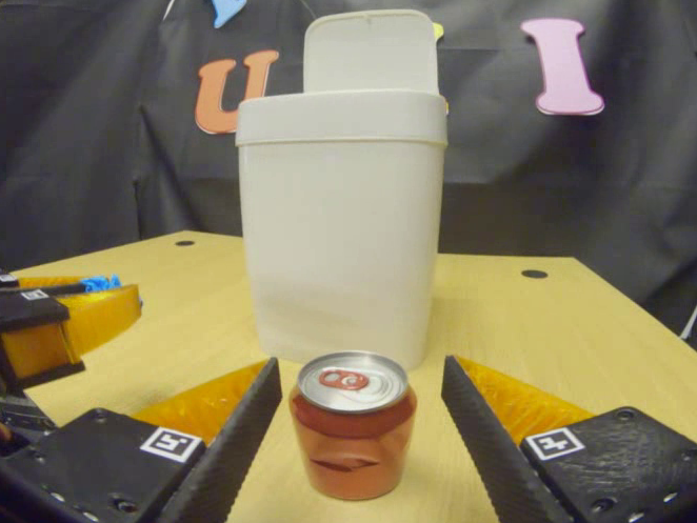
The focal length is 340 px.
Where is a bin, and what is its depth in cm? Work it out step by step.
Position in the image: (339, 238)
Endpoints: (239, 190), (441, 190)
Apparent span = 441 − 239 = 202 px
Actual span ≈ 18.5 cm
Depth = focal length × actual span / apparent span = 340 × 18.5 / 202 = 31.1 cm
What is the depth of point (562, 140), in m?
0.63
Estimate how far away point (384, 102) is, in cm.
25.9
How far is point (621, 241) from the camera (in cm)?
61.6
